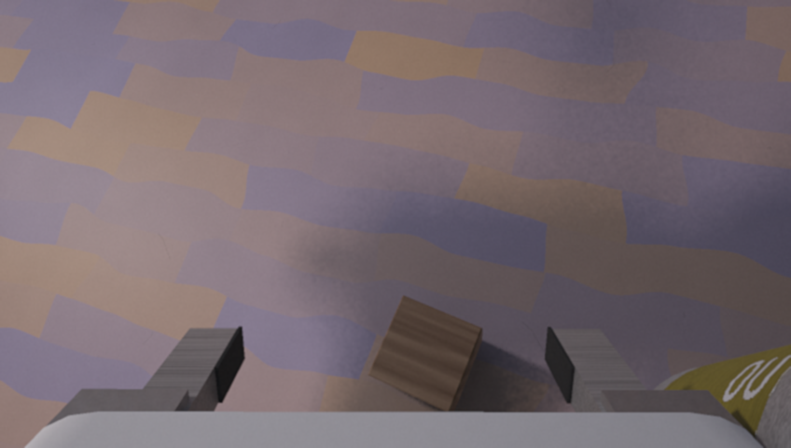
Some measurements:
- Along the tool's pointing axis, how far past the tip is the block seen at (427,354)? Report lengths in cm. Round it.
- ~3 cm.
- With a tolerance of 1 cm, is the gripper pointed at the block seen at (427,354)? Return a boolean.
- False
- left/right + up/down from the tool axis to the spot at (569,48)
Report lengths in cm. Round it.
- Right: 8 cm, then up: 8 cm.
